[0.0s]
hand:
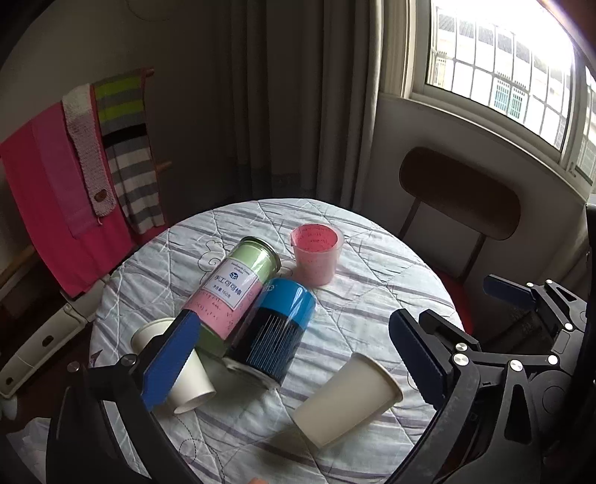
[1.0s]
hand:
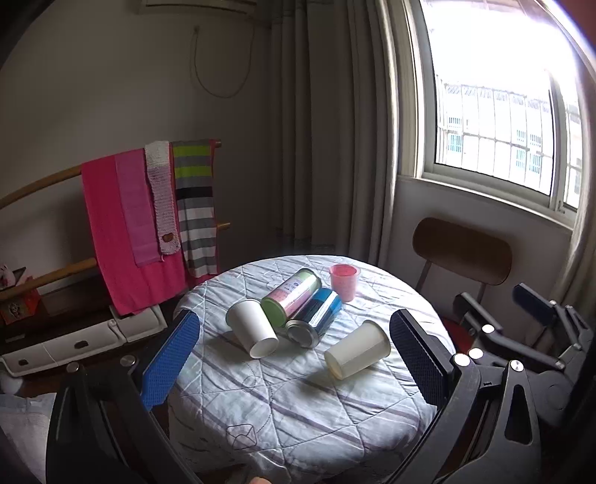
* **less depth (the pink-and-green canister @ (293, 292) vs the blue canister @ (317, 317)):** the blue canister
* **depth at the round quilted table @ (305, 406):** 264 mm
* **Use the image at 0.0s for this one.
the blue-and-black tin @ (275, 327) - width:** 62 mm
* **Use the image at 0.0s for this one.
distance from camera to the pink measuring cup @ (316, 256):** 283 mm
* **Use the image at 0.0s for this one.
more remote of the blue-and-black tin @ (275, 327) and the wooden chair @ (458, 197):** the wooden chair
